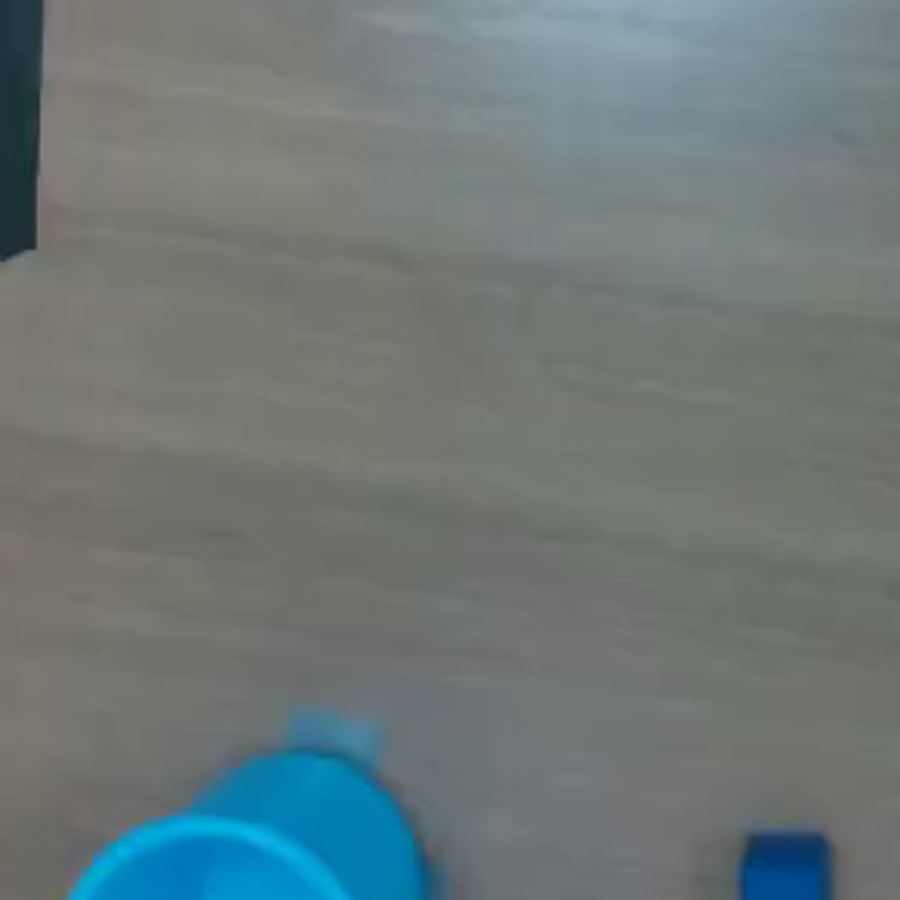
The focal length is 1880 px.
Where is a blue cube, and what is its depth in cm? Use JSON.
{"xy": [787, 867], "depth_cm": 58.6}
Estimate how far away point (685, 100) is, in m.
0.566
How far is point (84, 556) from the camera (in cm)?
62.6
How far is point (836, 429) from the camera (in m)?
0.579
